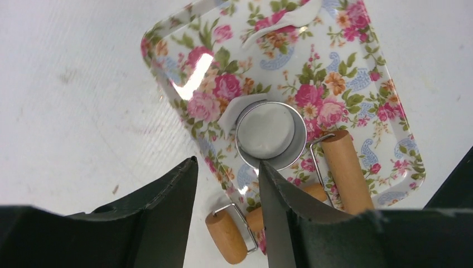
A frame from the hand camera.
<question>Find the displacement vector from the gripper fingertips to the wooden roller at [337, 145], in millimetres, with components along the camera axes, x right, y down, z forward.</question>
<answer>(110, -8, 96)</answer>
